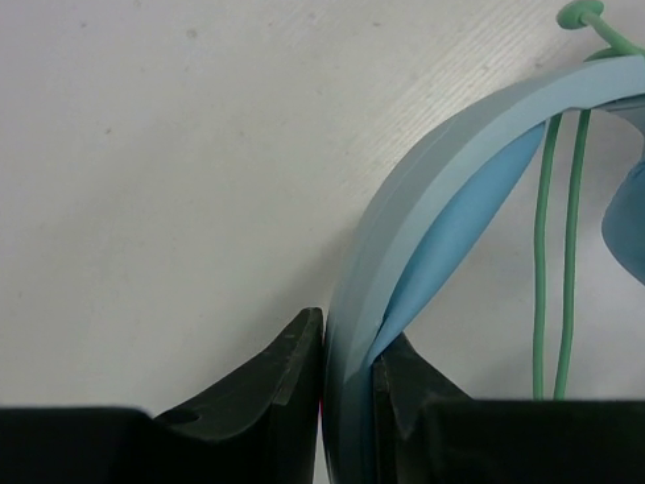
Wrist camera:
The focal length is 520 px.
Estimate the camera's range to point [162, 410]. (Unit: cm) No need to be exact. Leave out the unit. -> 42
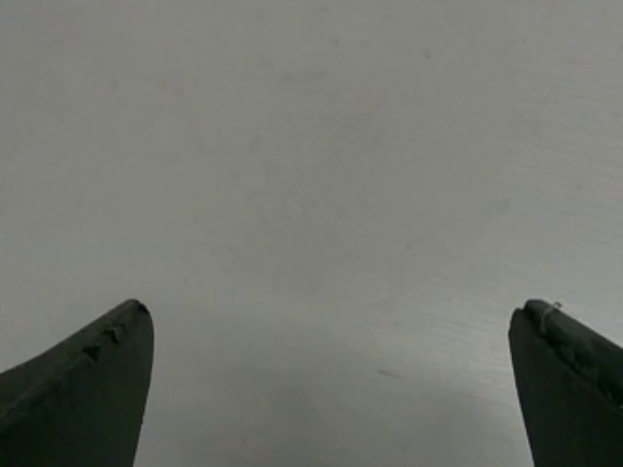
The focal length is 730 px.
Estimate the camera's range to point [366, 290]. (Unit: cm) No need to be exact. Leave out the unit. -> 32
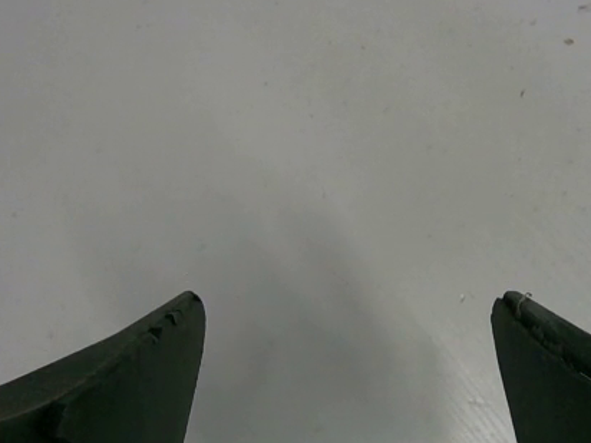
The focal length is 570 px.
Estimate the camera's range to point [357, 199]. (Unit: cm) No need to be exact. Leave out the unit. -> 32
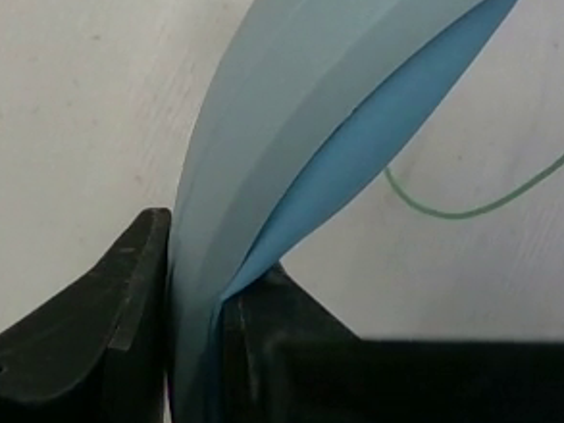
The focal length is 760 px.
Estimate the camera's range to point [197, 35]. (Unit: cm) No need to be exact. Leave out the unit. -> 45
